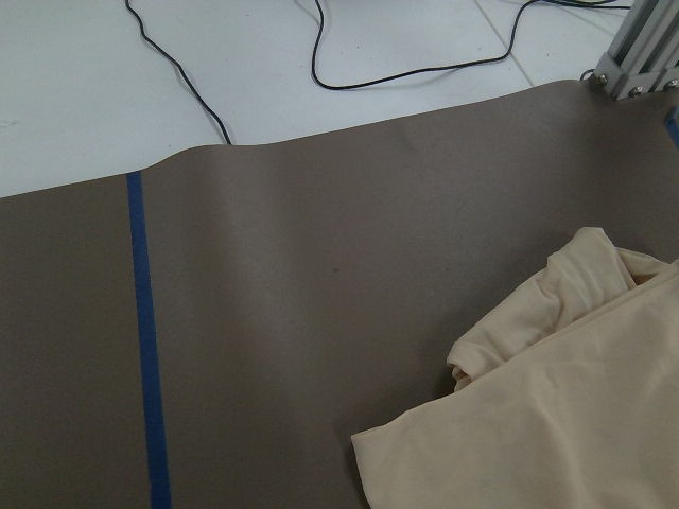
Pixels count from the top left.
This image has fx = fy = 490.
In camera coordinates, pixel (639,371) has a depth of 28 centimetres.
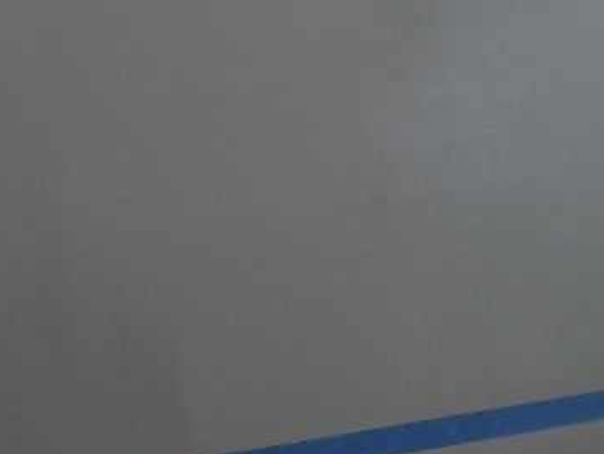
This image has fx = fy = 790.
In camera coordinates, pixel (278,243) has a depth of 30 centimetres.
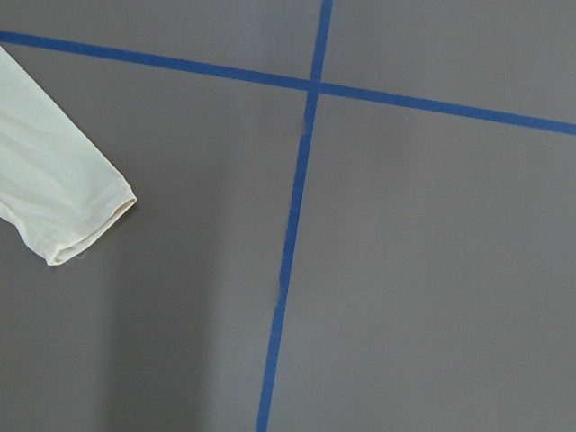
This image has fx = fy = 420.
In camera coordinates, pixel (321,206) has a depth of 38 centimetres.
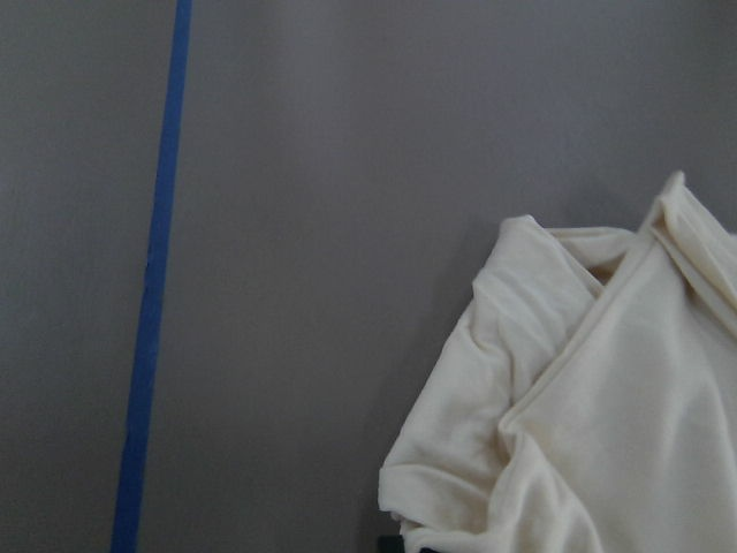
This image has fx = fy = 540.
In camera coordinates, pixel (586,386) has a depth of 23 centimetres.
